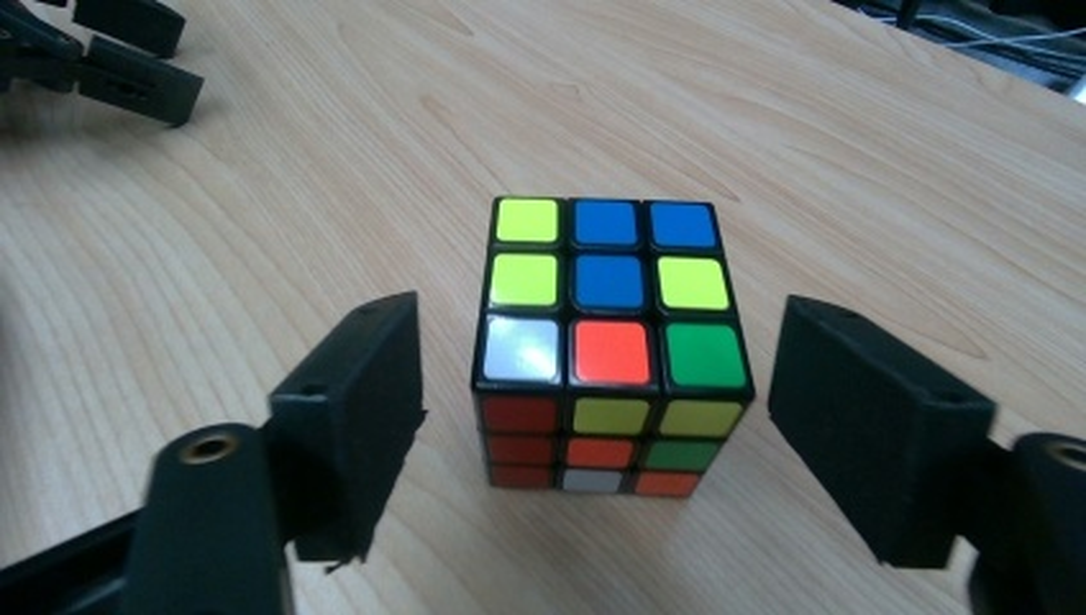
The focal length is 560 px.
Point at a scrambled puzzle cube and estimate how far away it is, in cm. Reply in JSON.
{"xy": [613, 388], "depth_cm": 10.7}
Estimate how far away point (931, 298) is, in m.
0.194
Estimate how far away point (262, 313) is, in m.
0.186
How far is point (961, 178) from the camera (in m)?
0.235
